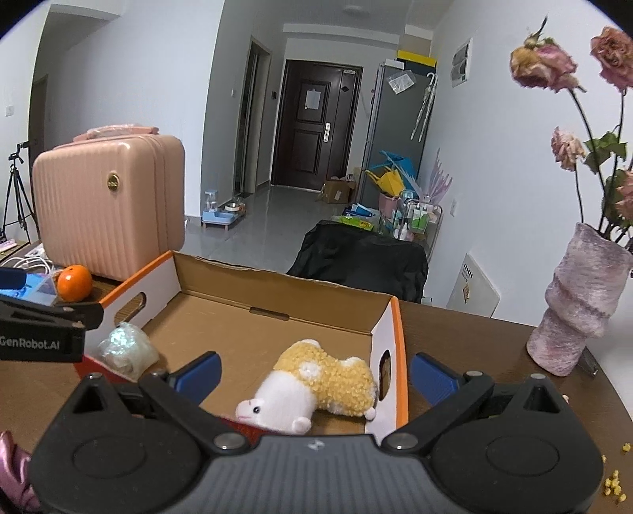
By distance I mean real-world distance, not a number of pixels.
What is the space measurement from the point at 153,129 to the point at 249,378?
15.94 inches

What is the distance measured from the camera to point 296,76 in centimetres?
364.9

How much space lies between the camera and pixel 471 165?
1.345 metres

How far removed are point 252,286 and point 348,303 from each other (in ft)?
0.436

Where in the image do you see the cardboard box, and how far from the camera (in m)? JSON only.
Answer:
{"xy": [277, 293], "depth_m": 0.398}

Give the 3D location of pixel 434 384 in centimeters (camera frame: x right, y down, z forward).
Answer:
(4.8, 4.1, 10.9)

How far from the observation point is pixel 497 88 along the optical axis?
3.238 ft

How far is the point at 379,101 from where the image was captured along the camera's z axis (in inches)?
90.94

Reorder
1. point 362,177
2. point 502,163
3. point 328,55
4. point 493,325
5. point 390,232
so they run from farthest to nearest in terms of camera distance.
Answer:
point 328,55 > point 362,177 > point 390,232 > point 502,163 > point 493,325

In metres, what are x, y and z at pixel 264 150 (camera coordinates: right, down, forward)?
(-0.759, -1.937, 3.868)

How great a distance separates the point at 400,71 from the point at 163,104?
221.6 cm

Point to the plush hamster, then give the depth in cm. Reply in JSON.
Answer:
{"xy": [317, 386], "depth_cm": 25.4}

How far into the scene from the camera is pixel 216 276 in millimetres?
403

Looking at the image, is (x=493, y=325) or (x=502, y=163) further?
(x=502, y=163)

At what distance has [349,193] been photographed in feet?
13.094

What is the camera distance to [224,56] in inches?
79.97

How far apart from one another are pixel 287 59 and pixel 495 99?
377.3 centimetres

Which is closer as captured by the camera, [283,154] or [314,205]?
[314,205]

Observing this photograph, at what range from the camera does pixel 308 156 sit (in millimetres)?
4280
